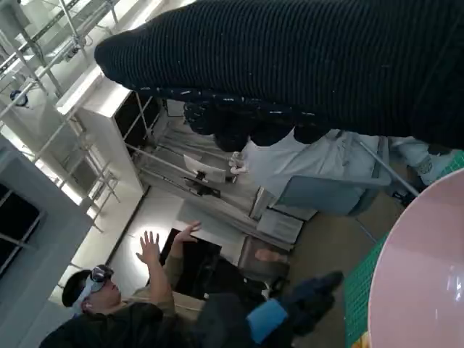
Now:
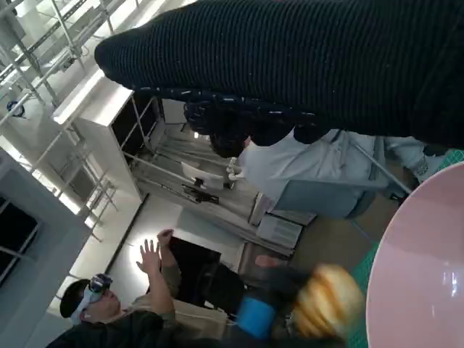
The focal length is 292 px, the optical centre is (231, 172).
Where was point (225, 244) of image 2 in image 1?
[226, 238]
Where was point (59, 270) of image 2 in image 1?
[60, 260]
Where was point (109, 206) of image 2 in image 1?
[111, 197]
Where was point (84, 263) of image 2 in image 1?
[86, 253]
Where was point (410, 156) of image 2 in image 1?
[414, 155]
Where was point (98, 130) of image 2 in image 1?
[101, 121]
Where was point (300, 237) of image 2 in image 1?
[301, 232]
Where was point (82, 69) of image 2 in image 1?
[86, 60]
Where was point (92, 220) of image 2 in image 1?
[94, 210]
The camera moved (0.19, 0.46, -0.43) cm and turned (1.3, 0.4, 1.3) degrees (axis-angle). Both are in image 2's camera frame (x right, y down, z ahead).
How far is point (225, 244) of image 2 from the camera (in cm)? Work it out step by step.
Same point in image 1: (226, 238)
Lens distortion: small
Without the rotation = (226, 238) rotated by (-1.3, -0.4, -1.3) degrees = (226, 245)
Parallax in x = 226 - 225 = 1 px, too small to triangulate
Depth by eye ≈ 430.6 cm
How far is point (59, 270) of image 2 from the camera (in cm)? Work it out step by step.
Same point in image 1: (60, 260)
Lens distortion: small
Without the rotation = (60, 260) rotated by (-1.3, -0.4, -1.3) degrees = (58, 272)
Parallax in y = 272 - 270 = 2 px, too small to triangulate
Depth by eye ≈ 307.6 cm
